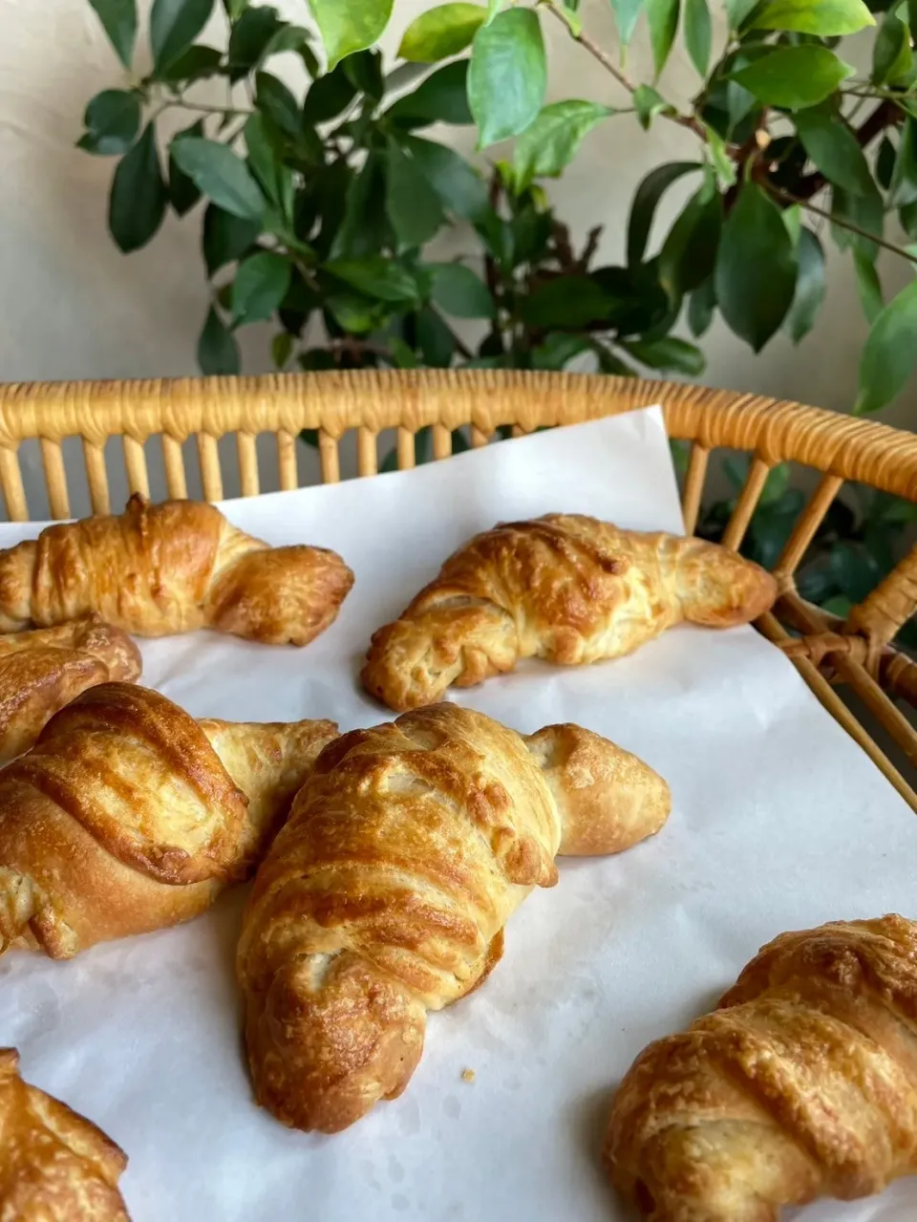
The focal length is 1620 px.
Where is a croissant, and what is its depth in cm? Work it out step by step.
Location: (411, 891)
Endpoints: (253, 1074), (565, 726)
Size in the image = √((565 − 253)² + (1074 − 726)²) = 467 px
Actual size ≈ 11.8 cm
Depth = focal length × actual size / size in the image = 1620 × 11.8 / 467 = 40.9 cm
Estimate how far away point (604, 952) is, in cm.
43.8
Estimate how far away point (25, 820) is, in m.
0.414
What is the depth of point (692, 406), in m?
0.582
